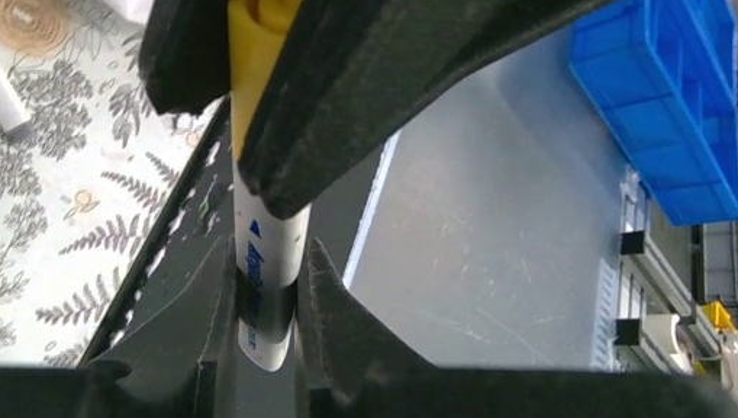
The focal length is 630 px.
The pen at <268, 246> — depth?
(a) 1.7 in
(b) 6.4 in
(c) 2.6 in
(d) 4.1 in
d
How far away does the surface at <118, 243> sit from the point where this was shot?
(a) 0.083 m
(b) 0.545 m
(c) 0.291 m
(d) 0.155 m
c
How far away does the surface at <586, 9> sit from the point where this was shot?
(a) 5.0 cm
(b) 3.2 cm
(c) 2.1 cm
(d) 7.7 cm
d
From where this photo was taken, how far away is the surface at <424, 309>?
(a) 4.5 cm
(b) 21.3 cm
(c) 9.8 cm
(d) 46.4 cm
d
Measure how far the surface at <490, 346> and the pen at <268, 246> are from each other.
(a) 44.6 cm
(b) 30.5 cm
a
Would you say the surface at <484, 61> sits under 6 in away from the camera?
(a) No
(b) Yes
b
